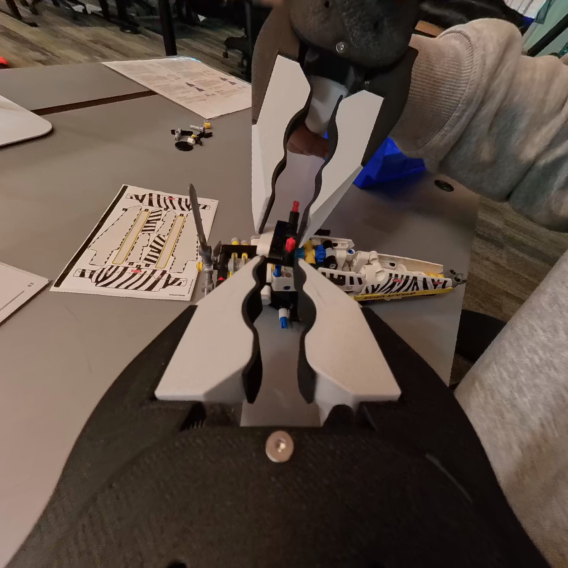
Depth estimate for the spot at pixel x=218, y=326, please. roughly 3.4 inches
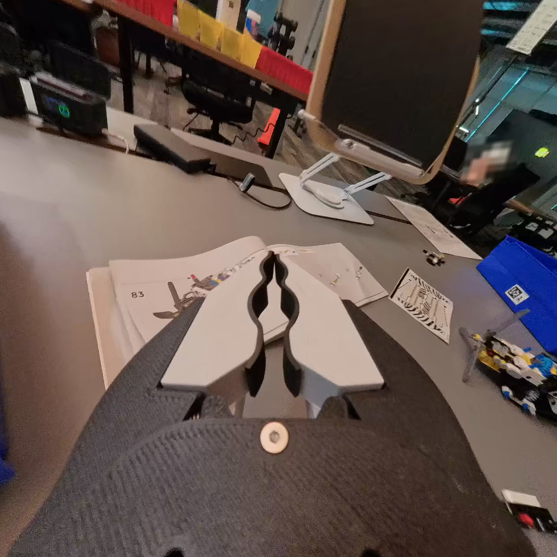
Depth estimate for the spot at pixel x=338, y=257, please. roughly 15.8 inches
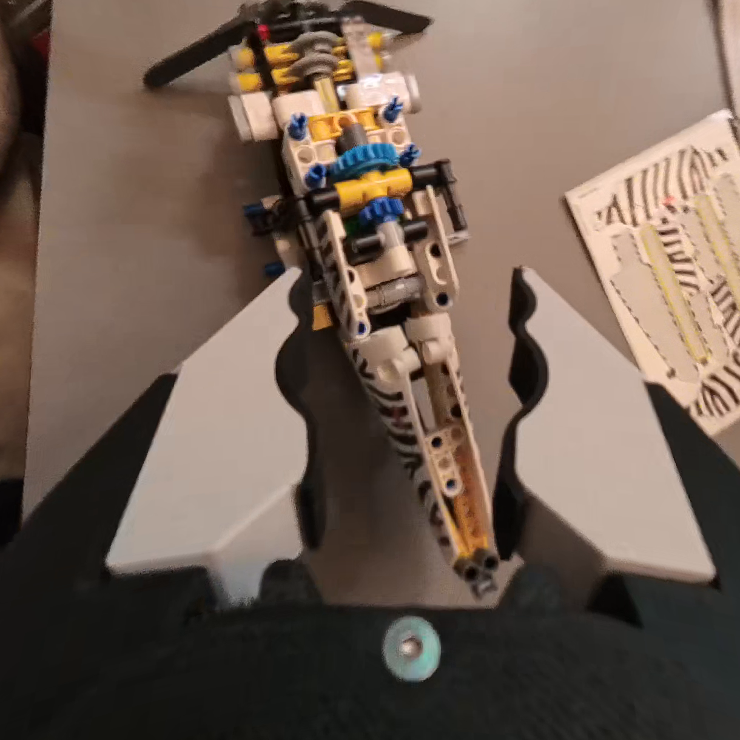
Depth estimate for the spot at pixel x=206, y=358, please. roughly 3.9 inches
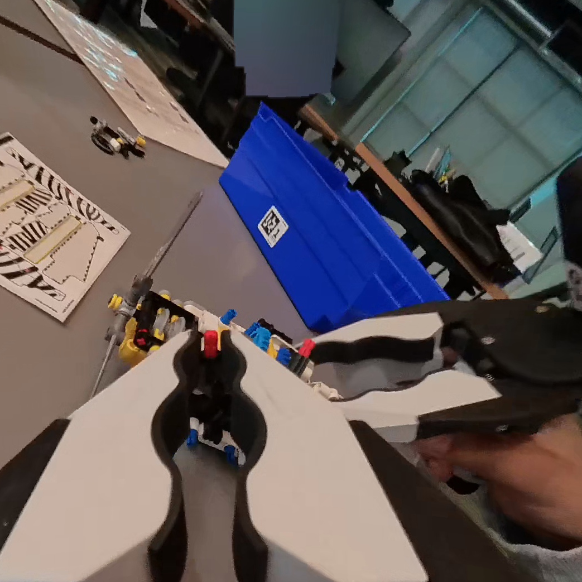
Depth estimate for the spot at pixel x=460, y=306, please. roughly 11.4 inches
